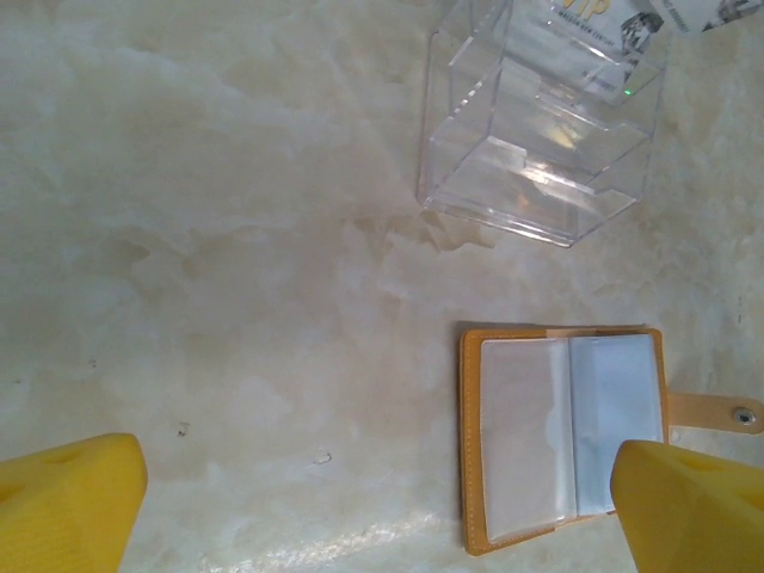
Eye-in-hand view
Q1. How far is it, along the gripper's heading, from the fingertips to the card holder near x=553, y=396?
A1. 4.9 inches in the pointing direction.

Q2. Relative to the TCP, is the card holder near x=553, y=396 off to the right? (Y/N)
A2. Y

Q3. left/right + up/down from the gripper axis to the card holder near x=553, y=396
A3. The gripper should go 3.6 inches to the right and 3.3 inches down.

